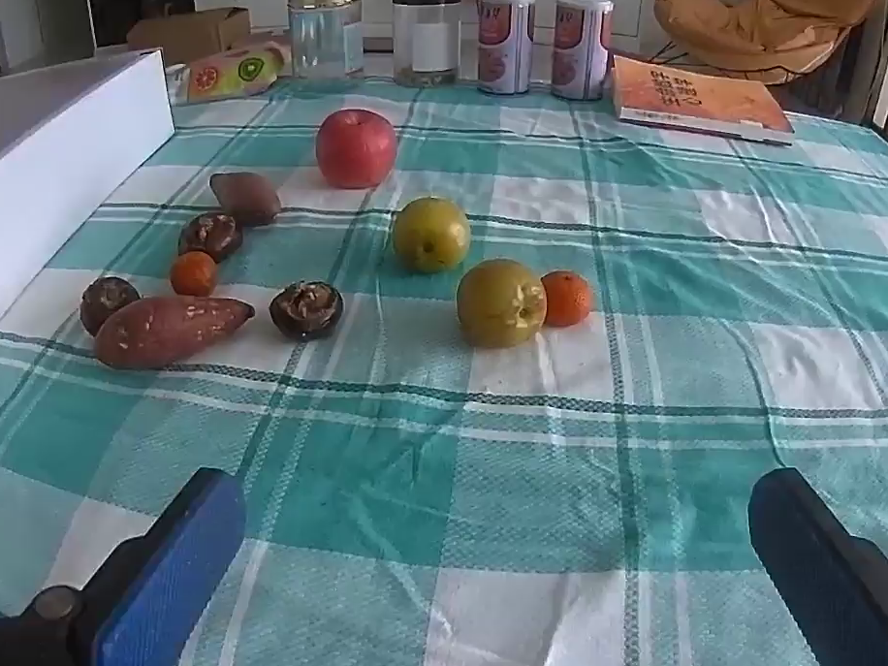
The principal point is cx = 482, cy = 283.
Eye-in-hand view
Assuming the axes x right, y down, z forward, what is the location of the chestnut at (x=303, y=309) in mm relative to the camera? -103, 5, 314
Estimate the camera-relative 3D coordinates of the red apple. Units: mm. Axes: x right, y down, z forward. -104, -122, 444
